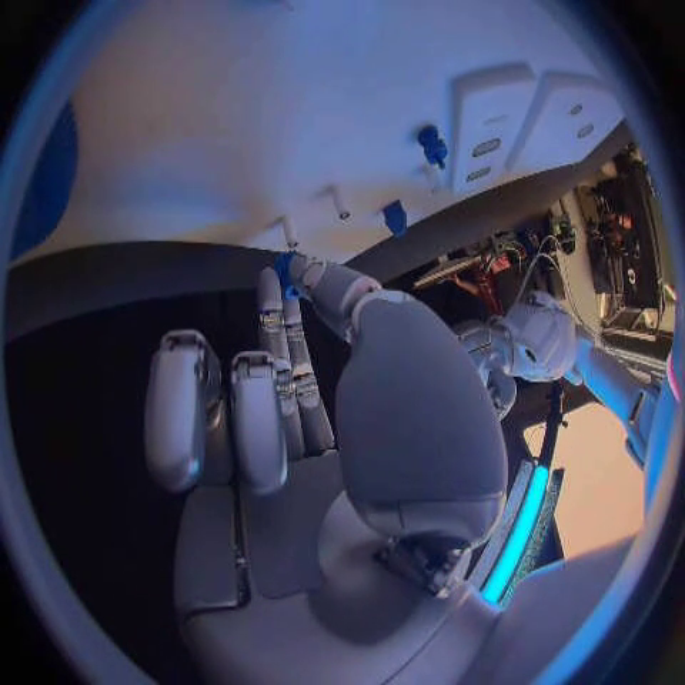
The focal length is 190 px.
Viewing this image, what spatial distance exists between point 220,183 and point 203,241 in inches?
2.07

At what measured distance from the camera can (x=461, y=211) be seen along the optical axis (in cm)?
22.3

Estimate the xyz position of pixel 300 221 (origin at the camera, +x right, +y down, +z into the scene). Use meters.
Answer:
(-0.030, -0.079, 0.144)

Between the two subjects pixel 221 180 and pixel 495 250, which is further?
pixel 495 250

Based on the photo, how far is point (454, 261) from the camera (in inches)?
48.13

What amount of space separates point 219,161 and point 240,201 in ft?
0.105

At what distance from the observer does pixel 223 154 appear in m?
0.063

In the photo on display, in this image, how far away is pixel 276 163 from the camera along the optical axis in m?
0.082

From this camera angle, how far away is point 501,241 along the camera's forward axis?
34.71 inches

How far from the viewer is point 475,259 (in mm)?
1160

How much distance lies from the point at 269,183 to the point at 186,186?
1.82 inches

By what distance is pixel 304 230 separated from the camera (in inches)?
6.26

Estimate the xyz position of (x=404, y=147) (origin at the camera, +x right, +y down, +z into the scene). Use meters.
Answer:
(0.044, -0.101, 0.096)

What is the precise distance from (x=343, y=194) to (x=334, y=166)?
0.032 meters

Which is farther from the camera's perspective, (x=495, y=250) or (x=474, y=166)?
(x=495, y=250)

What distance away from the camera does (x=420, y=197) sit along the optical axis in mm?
164

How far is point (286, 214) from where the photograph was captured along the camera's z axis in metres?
0.128

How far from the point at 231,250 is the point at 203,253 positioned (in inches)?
0.97

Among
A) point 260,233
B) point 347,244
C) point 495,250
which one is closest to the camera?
point 260,233

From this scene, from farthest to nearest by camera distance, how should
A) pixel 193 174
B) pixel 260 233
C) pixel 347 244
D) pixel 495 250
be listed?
pixel 495 250 > pixel 347 244 > pixel 260 233 > pixel 193 174

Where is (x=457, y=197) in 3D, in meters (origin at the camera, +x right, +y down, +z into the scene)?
(0.140, -0.136, 0.176)

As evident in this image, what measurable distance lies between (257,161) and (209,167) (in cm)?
2.4

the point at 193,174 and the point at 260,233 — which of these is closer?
the point at 193,174
